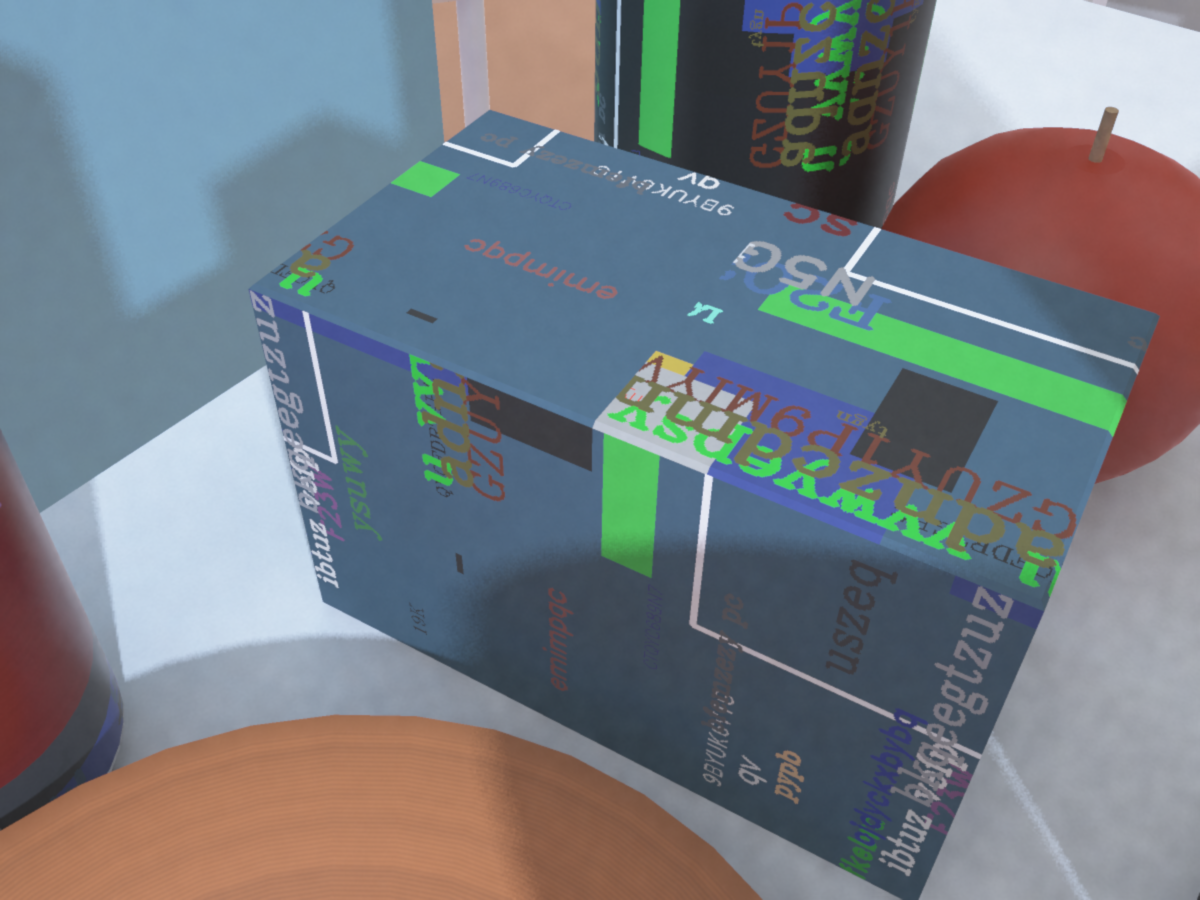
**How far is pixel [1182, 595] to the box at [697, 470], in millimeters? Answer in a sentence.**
The estimated distance from the box at [697, 470] to pixel [1182, 595] is 137 mm.

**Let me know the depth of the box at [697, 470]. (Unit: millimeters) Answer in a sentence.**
The depth of the box at [697, 470] is 154 mm.

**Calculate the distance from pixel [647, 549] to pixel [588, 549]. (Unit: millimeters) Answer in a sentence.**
The actual distance between pixel [647, 549] and pixel [588, 549] is close to 11 mm.

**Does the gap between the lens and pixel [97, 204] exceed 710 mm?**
Nope.

